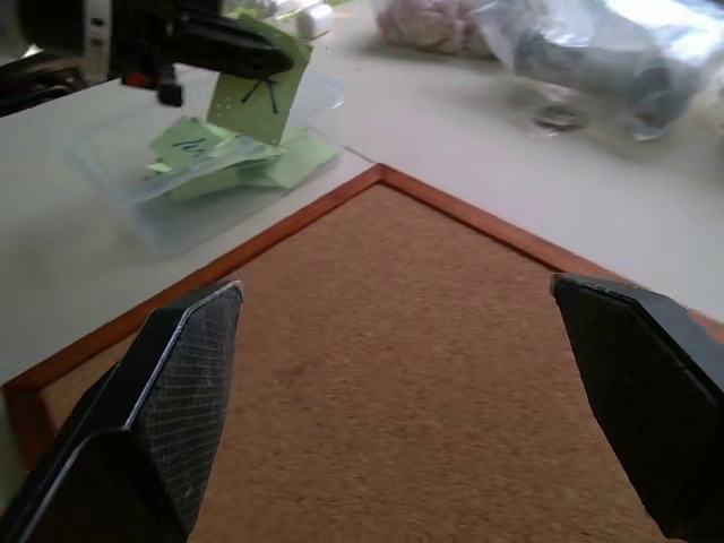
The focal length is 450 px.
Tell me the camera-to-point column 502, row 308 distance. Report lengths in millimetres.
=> Point column 502, row 308 is at a depth of 258 mm.
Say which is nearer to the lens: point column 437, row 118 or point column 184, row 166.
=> Of point column 437, row 118 and point column 184, row 166, the shallower in depth is point column 184, row 166.
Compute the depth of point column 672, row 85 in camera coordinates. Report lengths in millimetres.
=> From the lens, point column 672, row 85 is about 296 mm away.
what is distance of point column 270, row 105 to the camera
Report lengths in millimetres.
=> In this image, the depth of point column 270, row 105 is roughly 312 mm.
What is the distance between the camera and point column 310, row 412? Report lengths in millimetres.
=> The distance from the camera to point column 310, row 412 is 219 mm.
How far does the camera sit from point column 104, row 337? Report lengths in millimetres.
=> Relative to the camera, point column 104, row 337 sits at a depth of 268 mm.
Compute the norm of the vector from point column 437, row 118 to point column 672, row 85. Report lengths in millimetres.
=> Point column 437, row 118 and point column 672, row 85 sit about 184 mm from each other.
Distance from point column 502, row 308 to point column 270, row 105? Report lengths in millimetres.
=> The distance separating point column 270, row 105 and point column 502, row 308 is roughly 208 mm.
